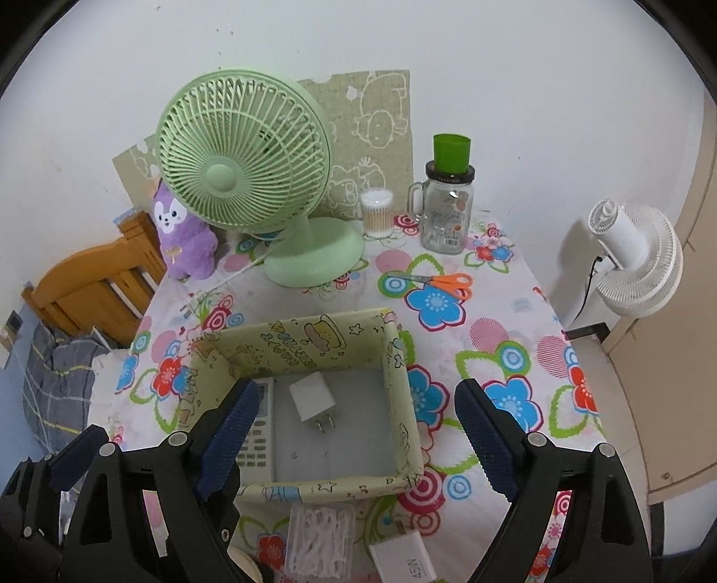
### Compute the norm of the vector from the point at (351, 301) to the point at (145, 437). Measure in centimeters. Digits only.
36.6

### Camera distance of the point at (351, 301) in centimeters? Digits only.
38.6

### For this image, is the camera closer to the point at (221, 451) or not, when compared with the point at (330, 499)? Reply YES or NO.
YES

